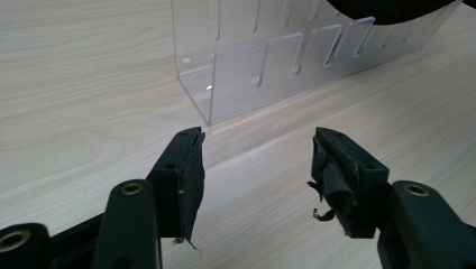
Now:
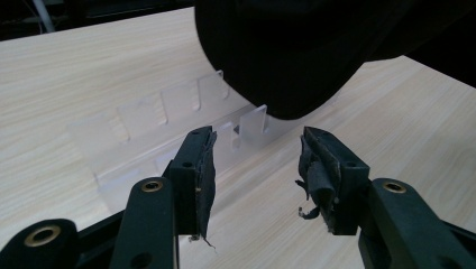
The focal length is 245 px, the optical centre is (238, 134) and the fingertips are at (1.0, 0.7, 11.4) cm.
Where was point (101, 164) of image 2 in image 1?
[186, 63]
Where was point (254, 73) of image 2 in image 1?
out of view
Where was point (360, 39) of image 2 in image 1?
out of view
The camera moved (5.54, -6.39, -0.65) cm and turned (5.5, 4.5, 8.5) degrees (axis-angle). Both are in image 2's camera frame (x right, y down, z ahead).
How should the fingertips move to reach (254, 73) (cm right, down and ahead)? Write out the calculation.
Match in image 1: out of view, so can't triangulate
Depth ≈ 22.1 cm
Right of the camera = (x - centre x) × depth / focal length = (254 - 238) × 22.1 / 245 = 1.4 cm
Down from the camera = (y - centre y) × depth / focal length = (73 - 134) × 22.1 / 245 = -5.5 cm
Offset = (right, down, depth) - fingertips = (1.4, -5.5, 22.1) - (1.0, 0.7, 11.4) = (0.4, -6.2, 10.7) cm
Would closing now pinch that exact spot? no
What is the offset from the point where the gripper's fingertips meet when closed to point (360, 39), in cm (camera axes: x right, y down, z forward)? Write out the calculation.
Match in image 1: out of view, so can't triangulate
Depth ≈ 14.6 cm
Right of the camera = (x - centre x) × depth / focal length = (360 - 238) × 14.6 / 245 = 7.3 cm
Down from the camera = (y - centre y) × depth / focal length = (39 - 134) × 14.6 / 245 = -5.7 cm
Offset = (right, down, depth) - fingertips = (7.3, -5.7, 14.6) - (1.0, 0.7, 11.4) = (6.3, -6.4, 3.2) cm
Would closing now pinch that exact spot? no
